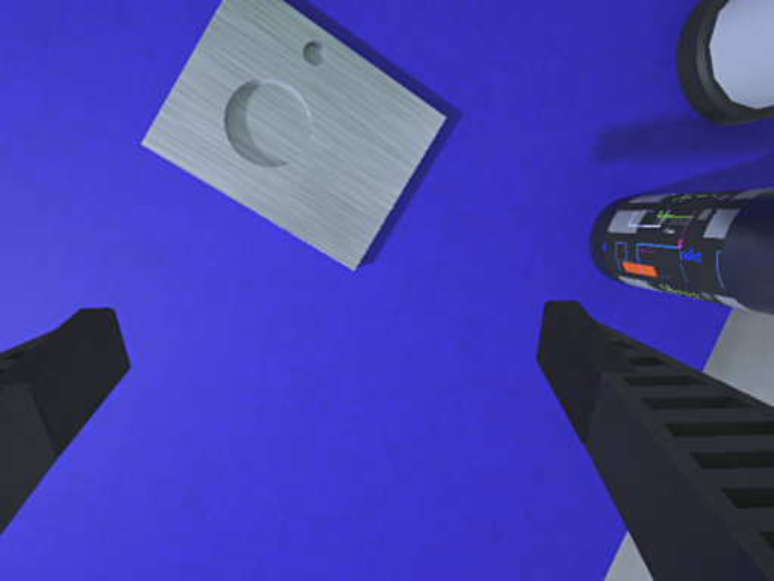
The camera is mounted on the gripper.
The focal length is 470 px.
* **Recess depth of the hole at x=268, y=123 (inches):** 0.4 in
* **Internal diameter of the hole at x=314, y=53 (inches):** 0.5 in
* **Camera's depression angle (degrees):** 77 degrees
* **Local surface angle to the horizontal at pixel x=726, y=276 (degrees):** 90 degrees
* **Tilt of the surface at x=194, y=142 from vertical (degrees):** 90 degrees
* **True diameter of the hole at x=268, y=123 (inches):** 1.9 in
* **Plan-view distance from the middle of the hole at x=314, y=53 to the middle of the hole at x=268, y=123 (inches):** 1.8 in
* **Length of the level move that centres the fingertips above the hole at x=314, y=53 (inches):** 4.6 in
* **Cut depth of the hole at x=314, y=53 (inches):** 0.4 in
